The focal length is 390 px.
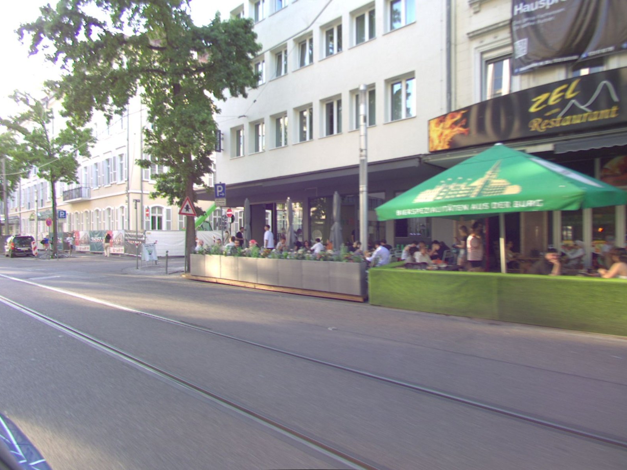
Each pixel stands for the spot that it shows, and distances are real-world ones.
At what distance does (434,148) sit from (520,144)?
410 centimetres

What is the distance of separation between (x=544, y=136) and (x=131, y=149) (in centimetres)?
2873

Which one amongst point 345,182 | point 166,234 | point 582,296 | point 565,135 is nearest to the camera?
point 582,296

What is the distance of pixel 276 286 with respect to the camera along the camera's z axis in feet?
36.4

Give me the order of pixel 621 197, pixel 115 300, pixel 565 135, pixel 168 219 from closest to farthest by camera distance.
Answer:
pixel 621 197
pixel 565 135
pixel 115 300
pixel 168 219

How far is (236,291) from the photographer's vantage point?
11.4m

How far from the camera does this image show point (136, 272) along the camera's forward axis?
60.1 feet

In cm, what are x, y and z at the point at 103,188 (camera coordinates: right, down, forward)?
(-1794, -383, 3351)

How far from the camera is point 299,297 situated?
1045 centimetres

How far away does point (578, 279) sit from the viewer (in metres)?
6.23

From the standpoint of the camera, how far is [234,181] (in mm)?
21131

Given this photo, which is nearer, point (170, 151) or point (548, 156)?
point (548, 156)

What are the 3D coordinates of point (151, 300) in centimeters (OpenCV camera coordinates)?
(-405, 158, 982)

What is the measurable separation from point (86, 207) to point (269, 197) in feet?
83.5

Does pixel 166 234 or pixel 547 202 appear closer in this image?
pixel 547 202

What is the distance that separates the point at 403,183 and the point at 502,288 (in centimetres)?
792

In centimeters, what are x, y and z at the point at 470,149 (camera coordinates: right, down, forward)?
(415, -219, 1032)

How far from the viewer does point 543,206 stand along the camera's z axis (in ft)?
20.6

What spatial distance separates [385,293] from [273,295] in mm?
3544

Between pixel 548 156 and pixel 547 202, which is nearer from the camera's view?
pixel 547 202

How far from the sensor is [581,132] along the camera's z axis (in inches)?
350

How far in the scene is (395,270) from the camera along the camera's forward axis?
28.5 feet

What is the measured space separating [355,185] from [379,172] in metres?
3.09
